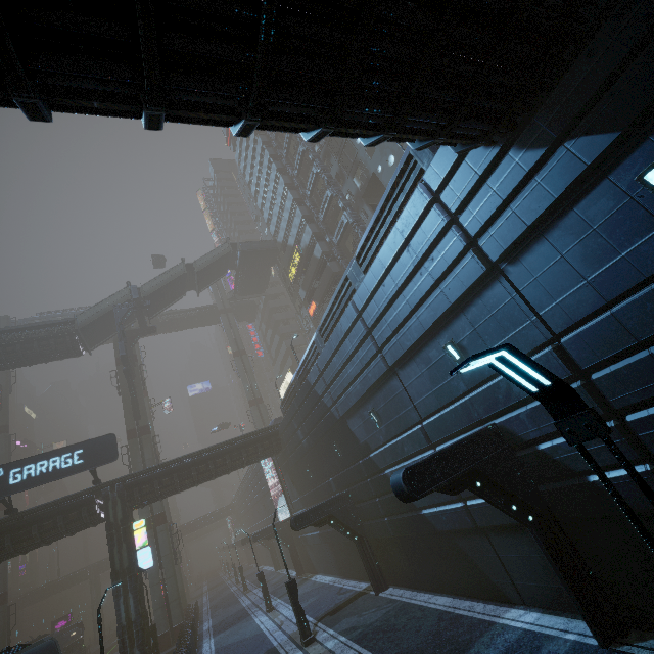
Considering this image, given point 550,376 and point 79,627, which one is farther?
point 79,627

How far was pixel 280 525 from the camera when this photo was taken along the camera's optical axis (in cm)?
3231

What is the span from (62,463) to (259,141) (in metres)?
43.1

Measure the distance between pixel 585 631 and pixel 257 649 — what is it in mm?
16716

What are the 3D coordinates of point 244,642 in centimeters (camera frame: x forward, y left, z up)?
(1938, 487, -1868)

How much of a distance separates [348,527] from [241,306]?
5039 cm

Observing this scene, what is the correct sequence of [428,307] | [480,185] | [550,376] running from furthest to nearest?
[428,307] → [480,185] → [550,376]

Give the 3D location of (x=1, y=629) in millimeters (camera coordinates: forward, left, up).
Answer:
(31703, 31555, -29375)

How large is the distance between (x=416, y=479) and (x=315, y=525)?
1229 centimetres

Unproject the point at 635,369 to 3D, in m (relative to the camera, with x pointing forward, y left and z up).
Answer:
(6.33, -5.96, -0.82)

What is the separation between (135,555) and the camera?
23.5 m

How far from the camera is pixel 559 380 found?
3.06 meters

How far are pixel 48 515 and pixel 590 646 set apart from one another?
2891cm

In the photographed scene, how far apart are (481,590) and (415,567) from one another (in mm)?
3996

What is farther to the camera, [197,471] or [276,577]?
[276,577]

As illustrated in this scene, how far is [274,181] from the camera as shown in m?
43.7

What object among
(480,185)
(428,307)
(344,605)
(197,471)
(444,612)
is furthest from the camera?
(197,471)

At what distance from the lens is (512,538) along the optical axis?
9.82m

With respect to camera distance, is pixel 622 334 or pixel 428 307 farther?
pixel 428 307

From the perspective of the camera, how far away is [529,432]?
8469 mm

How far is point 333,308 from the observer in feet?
56.9

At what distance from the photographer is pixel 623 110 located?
227 inches

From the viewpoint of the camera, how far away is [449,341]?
408 inches
